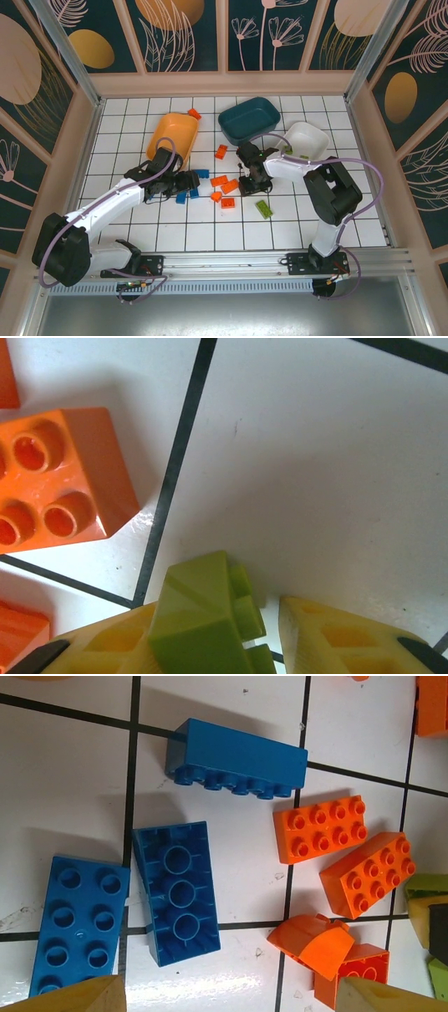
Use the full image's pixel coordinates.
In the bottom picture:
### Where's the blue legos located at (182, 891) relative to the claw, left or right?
left

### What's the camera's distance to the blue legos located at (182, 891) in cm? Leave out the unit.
15.6

